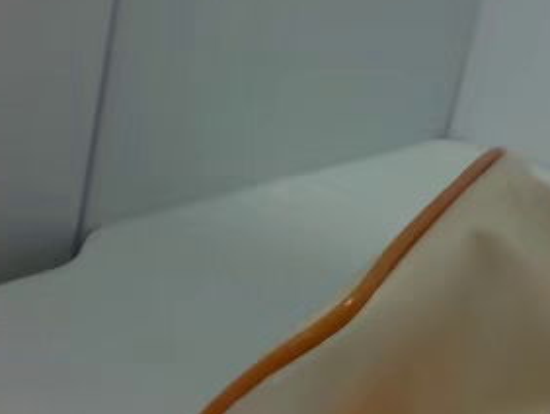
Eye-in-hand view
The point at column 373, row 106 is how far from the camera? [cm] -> 75.2
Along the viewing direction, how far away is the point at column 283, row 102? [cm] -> 65.5
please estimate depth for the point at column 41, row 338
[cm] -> 42.9
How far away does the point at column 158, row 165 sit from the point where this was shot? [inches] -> 22.5
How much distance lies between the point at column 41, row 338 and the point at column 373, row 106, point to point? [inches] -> 14.6
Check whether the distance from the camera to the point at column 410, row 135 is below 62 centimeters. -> no
